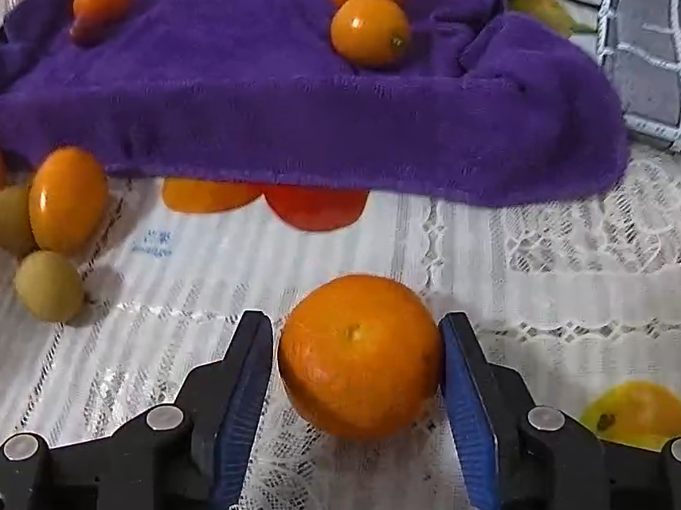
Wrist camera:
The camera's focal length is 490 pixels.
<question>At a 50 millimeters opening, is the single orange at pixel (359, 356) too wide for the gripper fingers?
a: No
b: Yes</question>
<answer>a: No</answer>
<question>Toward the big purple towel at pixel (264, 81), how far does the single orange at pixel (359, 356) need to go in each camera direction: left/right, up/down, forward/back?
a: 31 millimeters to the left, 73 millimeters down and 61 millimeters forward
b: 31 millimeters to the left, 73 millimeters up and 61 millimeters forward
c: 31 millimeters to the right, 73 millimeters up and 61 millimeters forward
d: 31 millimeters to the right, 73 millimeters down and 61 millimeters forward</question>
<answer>b: 31 millimeters to the left, 73 millimeters up and 61 millimeters forward</answer>
